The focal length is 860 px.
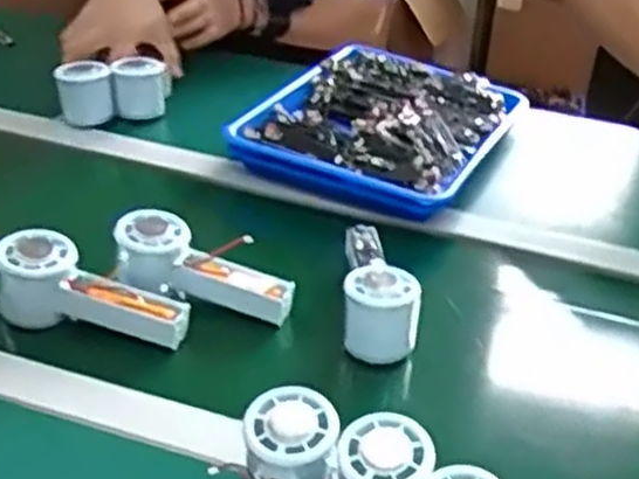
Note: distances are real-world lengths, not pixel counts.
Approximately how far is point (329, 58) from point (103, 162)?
30.4 cm

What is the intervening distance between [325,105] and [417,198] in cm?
22.6

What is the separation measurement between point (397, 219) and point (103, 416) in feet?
1.152

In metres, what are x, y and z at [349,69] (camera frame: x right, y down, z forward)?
(0.037, -0.210, 1.050)

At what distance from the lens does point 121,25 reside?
3.461 ft

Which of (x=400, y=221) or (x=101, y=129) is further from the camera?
(x=101, y=129)

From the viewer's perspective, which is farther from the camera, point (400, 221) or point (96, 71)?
point (96, 71)

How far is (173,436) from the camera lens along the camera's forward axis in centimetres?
60.6

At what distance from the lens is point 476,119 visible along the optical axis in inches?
39.23

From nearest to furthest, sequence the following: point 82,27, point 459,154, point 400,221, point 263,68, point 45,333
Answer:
point 45,333
point 400,221
point 459,154
point 82,27
point 263,68

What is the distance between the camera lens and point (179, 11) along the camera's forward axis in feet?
3.537

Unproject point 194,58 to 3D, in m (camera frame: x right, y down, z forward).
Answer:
(-0.166, -0.242, 1.155)

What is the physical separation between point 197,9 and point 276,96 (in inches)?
8.48

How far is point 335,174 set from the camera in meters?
0.856

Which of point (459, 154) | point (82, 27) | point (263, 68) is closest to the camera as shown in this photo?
point (459, 154)

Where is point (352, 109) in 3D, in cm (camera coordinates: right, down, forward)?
(4.0, -15.5, 101.1)

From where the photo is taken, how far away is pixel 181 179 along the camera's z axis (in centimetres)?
95.3

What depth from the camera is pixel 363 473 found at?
50.7 cm

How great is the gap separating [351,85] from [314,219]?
21.7 centimetres

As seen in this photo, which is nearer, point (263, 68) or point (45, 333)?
point (45, 333)

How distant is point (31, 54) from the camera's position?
3.931 feet

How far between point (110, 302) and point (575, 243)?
1.473 ft

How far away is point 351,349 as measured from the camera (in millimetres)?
685
